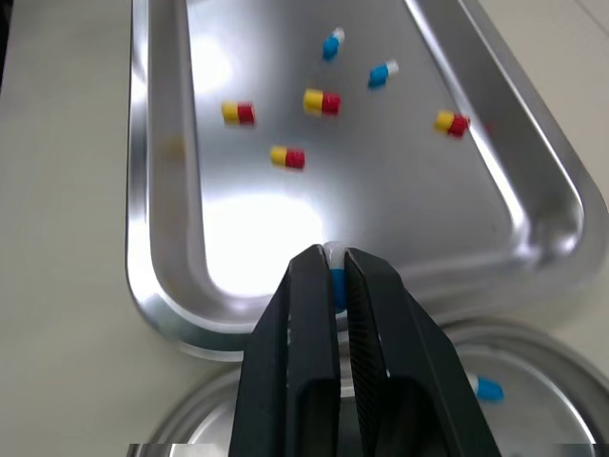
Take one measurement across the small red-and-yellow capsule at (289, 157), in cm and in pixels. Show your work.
Actual size ≈ 2.0 cm
Opposite edges: (270, 154), (305, 160)
Apparent size = sqrt((305 - 270)^2 + (160 - 154)^2) = 36 px
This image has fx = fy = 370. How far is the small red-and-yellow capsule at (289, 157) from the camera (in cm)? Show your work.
Distance from the camera = focal length * actual size / apparent size = 370 * 2.0 / 36 = 20.6 cm
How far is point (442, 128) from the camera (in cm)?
21.8
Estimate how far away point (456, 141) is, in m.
0.215
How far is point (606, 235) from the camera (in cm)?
15.9
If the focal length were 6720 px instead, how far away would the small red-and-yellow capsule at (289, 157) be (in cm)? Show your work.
Distance from the camera = focal length * actual size / apparent size = 6720 * 2.0 / 36 = 373.3 cm
